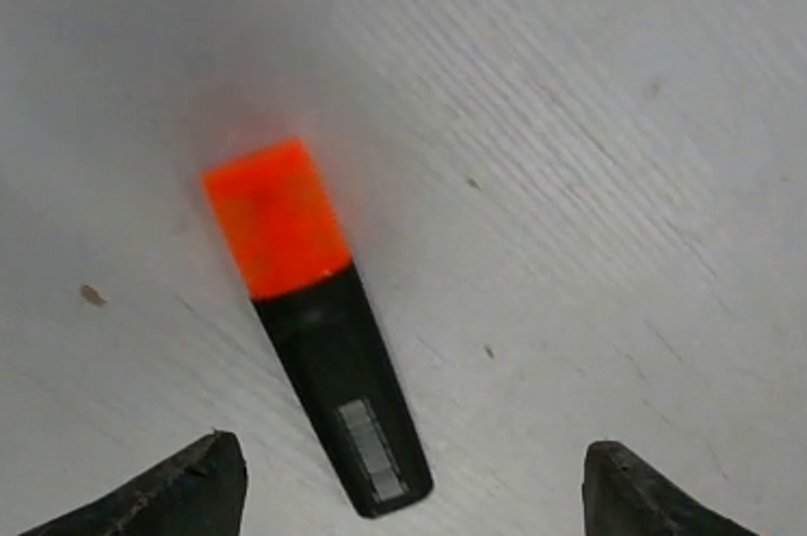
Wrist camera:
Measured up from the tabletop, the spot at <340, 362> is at 1.6 centimetres.
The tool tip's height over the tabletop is 8.6 centimetres.
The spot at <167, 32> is 0.0 centimetres above the tabletop.
